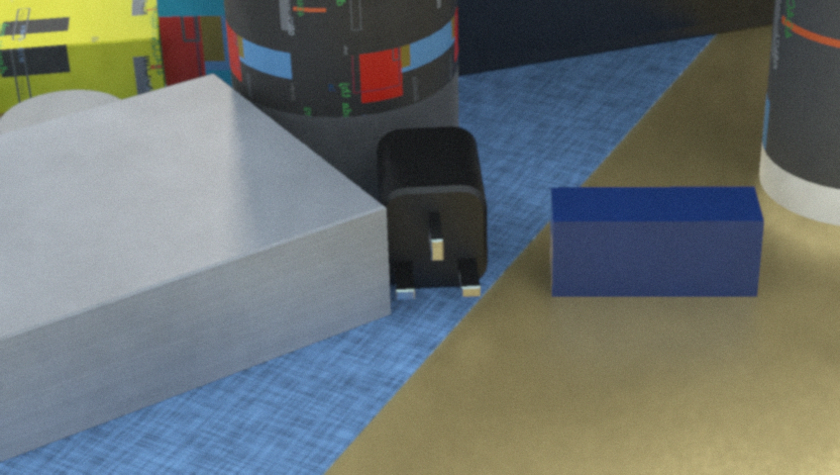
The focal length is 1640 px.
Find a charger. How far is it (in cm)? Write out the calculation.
Location: (433, 209)
Endpoints: (429, 128), (436, 287)
Size in pixels = sqrt((436 - 429)^2 + (287 - 128)^2) = 159 px
Real size: about 5.8 cm
Depth = focal length * real size / size in pixels = 1640 * 5.8 / 159 = 59.8 cm
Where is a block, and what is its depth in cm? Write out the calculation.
Location: (655, 241)
Endpoints: (550, 241), (762, 241)
Size in pixels = 762 - 550 = 212 px
Real size: about 7.1 cm
Depth = focal length * real size / size in pixels = 1640 * 7.1 / 212 = 54.9 cm
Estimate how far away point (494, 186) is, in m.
0.633
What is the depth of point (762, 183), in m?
0.630
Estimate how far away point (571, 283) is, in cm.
56.5
